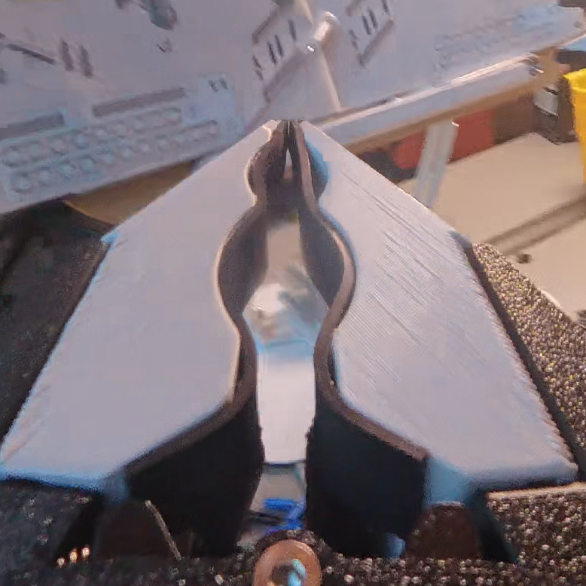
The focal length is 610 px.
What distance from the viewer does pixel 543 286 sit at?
42.7cm

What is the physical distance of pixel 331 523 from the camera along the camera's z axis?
0.949ft

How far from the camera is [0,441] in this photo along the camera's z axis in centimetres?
7.1

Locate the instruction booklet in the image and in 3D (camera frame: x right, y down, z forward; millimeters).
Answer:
[83, 3], at (-78, -109, 211)

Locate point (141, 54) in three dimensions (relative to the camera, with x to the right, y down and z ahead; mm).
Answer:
(-60, -95, 227)

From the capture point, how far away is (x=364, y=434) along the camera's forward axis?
0.238 feet

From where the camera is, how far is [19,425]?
0.073 m

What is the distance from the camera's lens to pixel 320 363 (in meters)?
0.081

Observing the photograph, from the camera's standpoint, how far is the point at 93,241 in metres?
0.097

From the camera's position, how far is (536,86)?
35.4 centimetres
